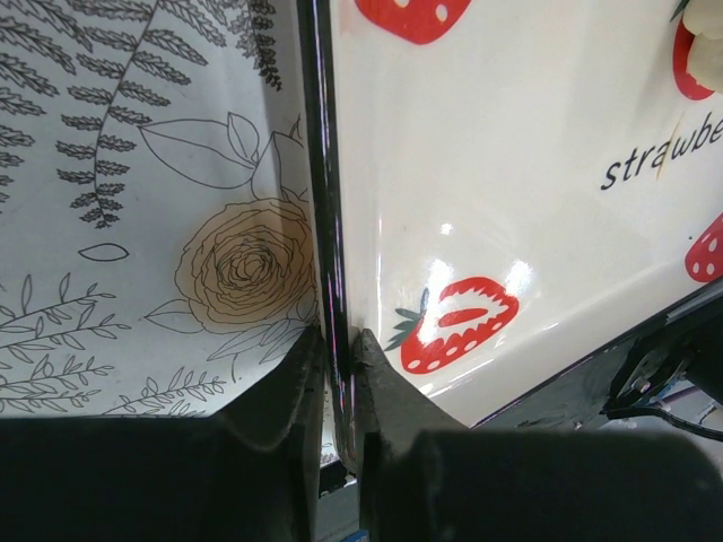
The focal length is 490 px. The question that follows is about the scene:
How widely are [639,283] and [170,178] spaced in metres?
0.250

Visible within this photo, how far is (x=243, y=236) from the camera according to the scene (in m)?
0.116

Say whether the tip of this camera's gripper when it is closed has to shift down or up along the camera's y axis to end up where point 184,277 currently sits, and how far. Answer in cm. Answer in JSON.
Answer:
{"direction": "up", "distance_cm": 1.9}

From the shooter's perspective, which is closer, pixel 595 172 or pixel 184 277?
pixel 184 277

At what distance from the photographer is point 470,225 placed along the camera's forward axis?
0.158 meters

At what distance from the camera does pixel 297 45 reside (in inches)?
3.81

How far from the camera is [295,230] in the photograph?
4.85 inches

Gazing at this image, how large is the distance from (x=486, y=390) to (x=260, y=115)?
0.598ft

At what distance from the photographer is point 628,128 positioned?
174 millimetres

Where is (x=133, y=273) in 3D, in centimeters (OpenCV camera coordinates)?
(-5.1, 0.1, 10.6)

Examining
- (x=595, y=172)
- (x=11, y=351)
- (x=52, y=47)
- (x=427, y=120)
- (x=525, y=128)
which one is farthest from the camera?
(x=595, y=172)

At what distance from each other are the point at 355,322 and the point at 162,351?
2.29 inches

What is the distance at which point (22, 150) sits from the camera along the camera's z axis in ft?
0.266

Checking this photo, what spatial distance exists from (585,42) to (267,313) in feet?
0.384

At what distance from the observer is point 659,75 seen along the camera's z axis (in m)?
0.165

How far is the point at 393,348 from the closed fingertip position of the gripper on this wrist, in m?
0.032

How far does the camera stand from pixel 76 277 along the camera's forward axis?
0.325 ft

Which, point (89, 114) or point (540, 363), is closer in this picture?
point (89, 114)

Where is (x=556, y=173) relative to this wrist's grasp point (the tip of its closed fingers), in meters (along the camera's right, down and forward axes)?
(0.074, -0.053, 0.018)

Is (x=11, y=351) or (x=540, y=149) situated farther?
(x=540, y=149)

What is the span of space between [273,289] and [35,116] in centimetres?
6.8

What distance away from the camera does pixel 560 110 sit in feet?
0.491

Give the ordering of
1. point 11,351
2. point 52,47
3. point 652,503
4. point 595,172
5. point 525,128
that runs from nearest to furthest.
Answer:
point 652,503 → point 52,47 → point 11,351 → point 525,128 → point 595,172

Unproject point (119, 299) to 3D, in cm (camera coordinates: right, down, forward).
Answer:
(-5.5, 0.7, 10.7)

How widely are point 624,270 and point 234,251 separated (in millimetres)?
202

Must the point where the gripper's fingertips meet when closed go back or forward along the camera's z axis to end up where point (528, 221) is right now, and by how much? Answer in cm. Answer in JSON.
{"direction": "forward", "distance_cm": 2.6}

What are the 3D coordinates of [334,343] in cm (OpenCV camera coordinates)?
(-0.8, 2.1, 13.9)
